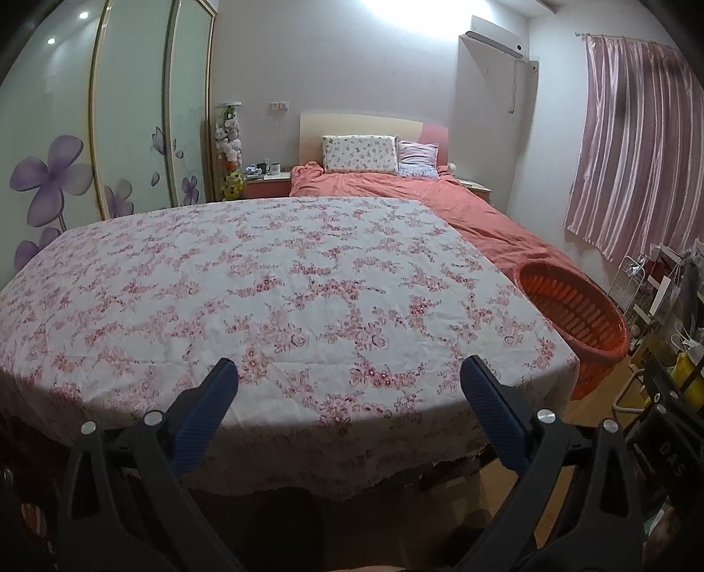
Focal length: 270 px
<question>Depth to the spot at (135, 368), please.</question>
<answer>0.6 feet</answer>
<question>Depth to the spot at (372, 158), please.</question>
<answer>7.0 feet</answer>
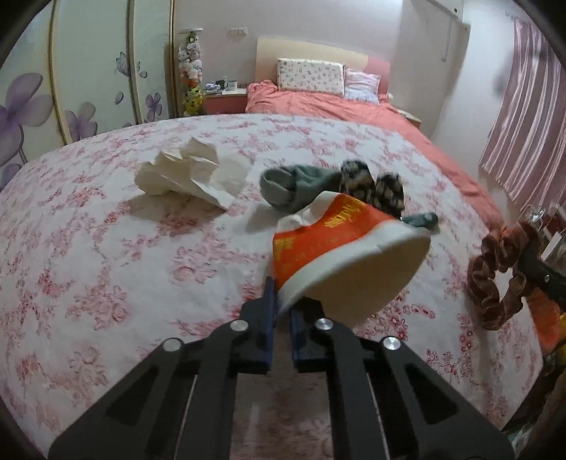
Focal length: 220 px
<question>Depth to the spot at (464, 267), please.</question>
<answer>0.5 feet</answer>
<question>Depth to the spot at (229, 254), please.</question>
<answer>0.5 feet</answer>
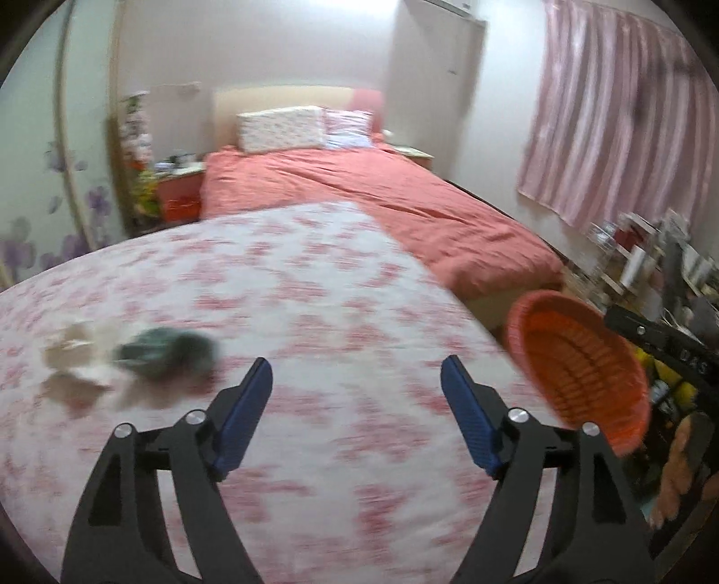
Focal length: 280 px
<question>Depth to the spot at (363, 529), please.</question>
<answer>0.4 feet</answer>
<question>Depth to the spot at (589, 265), please.</question>
<answer>5.6 feet</answer>
